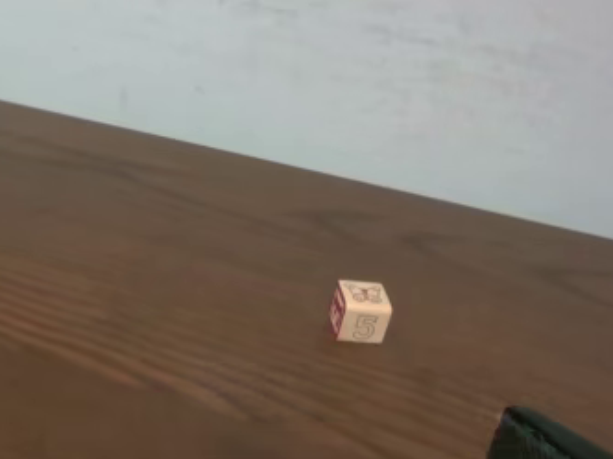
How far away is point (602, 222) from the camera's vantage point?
0.648 meters

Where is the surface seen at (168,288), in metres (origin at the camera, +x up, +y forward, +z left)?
(-0.041, 0.410, 0.096)

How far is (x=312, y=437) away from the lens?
0.327 m

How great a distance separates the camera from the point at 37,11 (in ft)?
2.071

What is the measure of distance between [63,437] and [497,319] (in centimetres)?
31.7

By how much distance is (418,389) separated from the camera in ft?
1.246

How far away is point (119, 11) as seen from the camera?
24.41 inches

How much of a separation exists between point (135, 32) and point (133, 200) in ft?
0.740

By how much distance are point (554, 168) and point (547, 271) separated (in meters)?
0.135

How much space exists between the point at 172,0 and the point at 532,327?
454 mm

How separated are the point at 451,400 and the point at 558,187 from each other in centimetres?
33.9

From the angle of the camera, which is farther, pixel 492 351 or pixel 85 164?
pixel 85 164

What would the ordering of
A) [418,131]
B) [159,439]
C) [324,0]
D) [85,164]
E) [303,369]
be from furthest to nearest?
[418,131] > [324,0] > [85,164] > [303,369] > [159,439]

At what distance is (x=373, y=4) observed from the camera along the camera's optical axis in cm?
58.7

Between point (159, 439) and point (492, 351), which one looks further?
point (492, 351)

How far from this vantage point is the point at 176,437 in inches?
11.98

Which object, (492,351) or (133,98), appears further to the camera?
(133,98)

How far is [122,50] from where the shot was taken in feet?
2.090

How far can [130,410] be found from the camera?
1.024ft

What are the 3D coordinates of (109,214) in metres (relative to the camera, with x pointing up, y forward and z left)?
(0.012, 0.479, 0.163)

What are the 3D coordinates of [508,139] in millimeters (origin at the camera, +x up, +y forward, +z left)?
(89, 625, -194)

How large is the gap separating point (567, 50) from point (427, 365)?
1.141ft

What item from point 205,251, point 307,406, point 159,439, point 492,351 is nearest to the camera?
point 159,439
